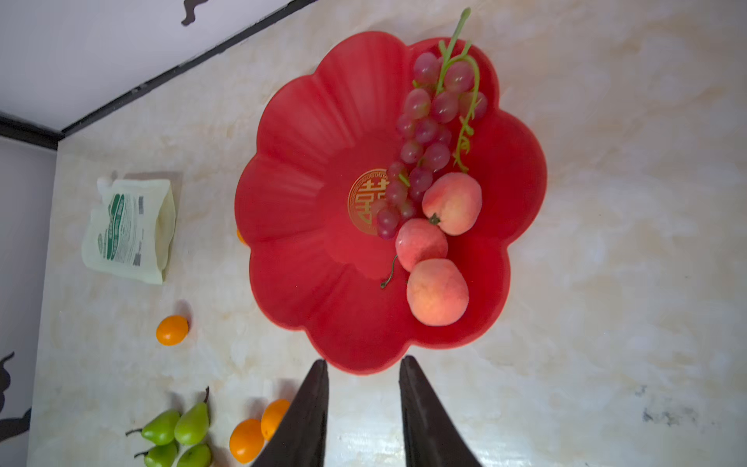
- Sharing only one half of the picture, right or left, which half would mostly show the white pouch at x=128, y=236?
= left
- If a spotlight sweeping sideways lit the pink-red peach at x=421, y=242 first and then the white pouch at x=128, y=236, which way was it moving, left or right?
= left
